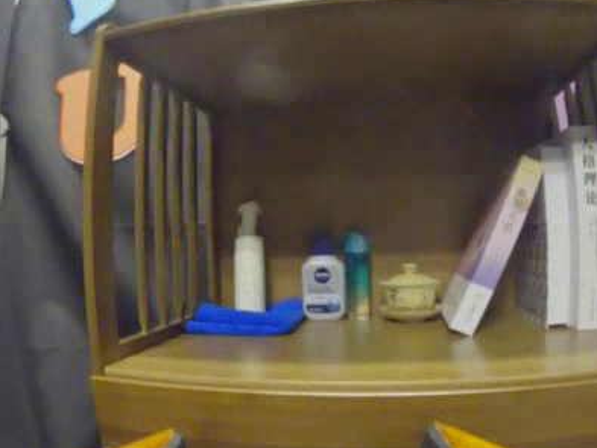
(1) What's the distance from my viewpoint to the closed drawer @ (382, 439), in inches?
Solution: 14.0 in
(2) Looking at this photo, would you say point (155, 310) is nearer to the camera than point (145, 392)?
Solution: No
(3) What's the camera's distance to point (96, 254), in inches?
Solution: 16.5 in
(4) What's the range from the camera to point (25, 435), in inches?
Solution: 40.1 in
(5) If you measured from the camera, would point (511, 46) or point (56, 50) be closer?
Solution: Point (511, 46)
